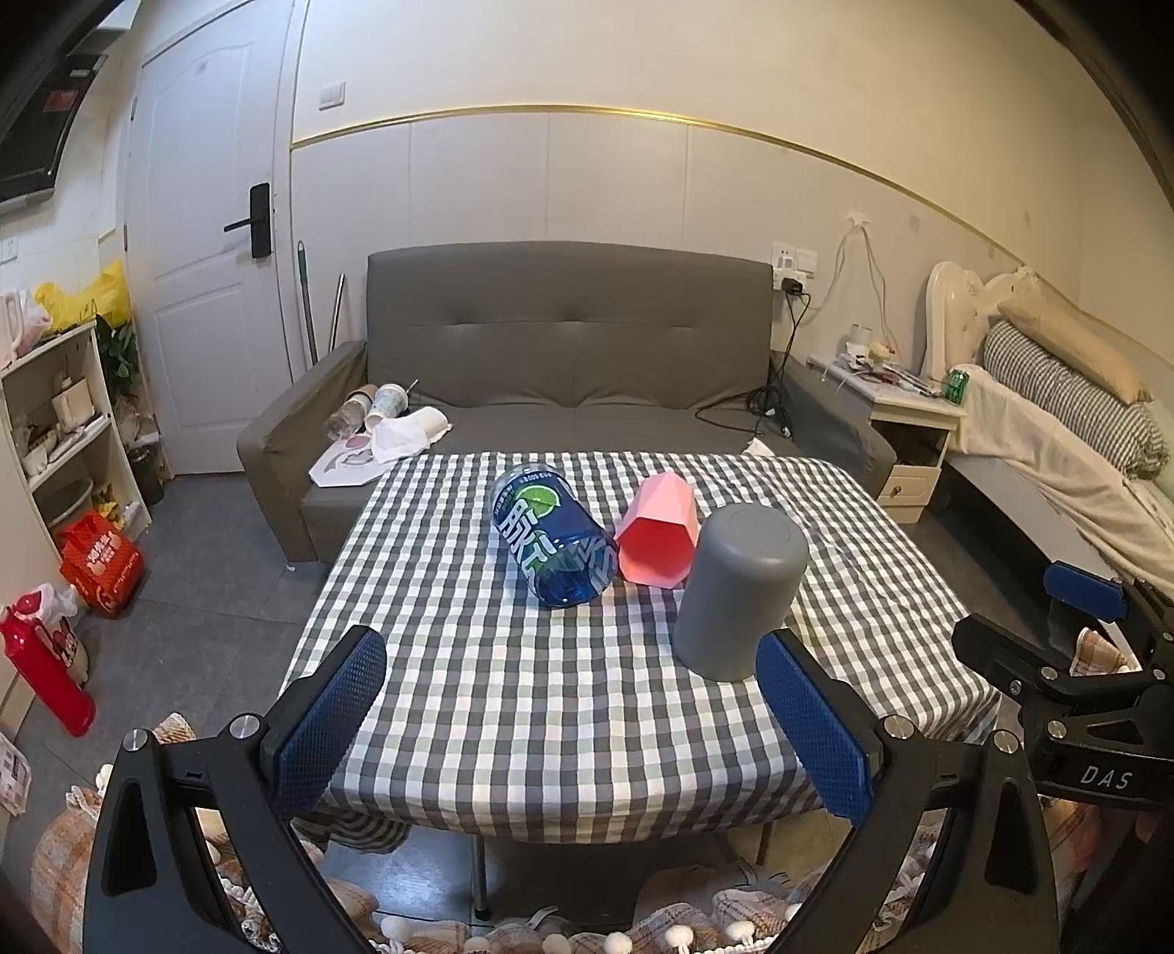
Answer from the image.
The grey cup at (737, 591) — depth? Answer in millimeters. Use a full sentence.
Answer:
In camera coordinates, the grey cup at (737, 591) has a depth of 232 millimeters.
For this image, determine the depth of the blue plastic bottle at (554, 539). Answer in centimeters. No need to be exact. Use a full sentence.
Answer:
The depth of the blue plastic bottle at (554, 539) is 29 centimeters.
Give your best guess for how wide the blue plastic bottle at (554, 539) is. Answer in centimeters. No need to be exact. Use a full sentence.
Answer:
The estimated width of the blue plastic bottle at (554, 539) is 6 centimeters.
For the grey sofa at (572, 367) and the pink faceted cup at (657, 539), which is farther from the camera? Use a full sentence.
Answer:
For the grey sofa at (572, 367) versus the pink faceted cup at (657, 539), the deeper object is the grey sofa.
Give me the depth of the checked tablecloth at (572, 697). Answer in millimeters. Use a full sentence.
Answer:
The distance from the camera to the checked tablecloth at (572, 697) is 259 millimeters.
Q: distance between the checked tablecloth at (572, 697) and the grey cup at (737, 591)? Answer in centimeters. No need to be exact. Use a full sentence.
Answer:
The 3D distance between the checked tablecloth at (572, 697) and the grey cup at (737, 591) comes to 12 centimeters.
